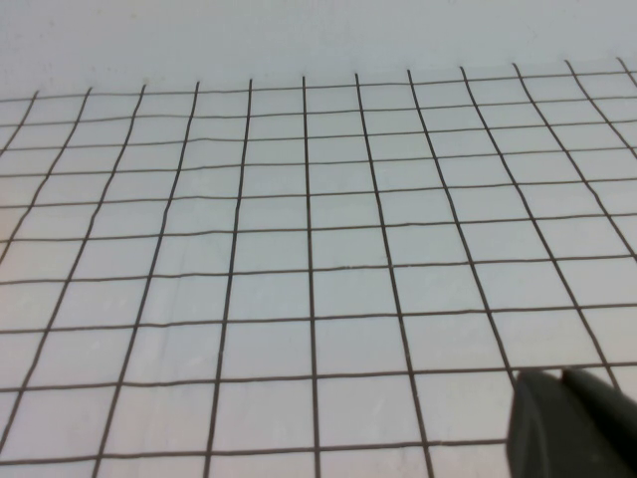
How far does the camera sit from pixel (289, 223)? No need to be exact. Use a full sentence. In camera coordinates, pixel (289, 223) has a depth of 43 centimeters.
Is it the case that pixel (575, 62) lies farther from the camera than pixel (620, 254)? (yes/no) yes
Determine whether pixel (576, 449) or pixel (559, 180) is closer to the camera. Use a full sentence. In the depth comparison of pixel (576, 449) and pixel (559, 180), the closer one is pixel (576, 449).
